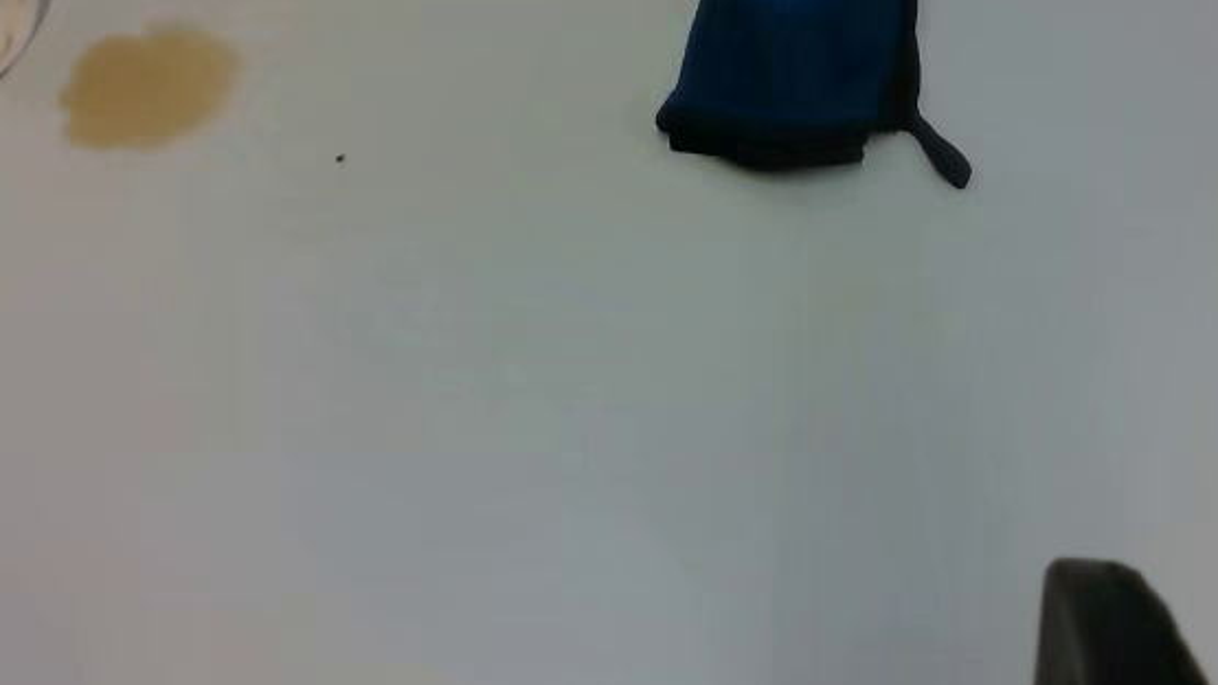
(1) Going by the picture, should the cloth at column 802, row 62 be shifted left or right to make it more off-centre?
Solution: Right
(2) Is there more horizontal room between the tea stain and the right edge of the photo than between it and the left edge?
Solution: Yes
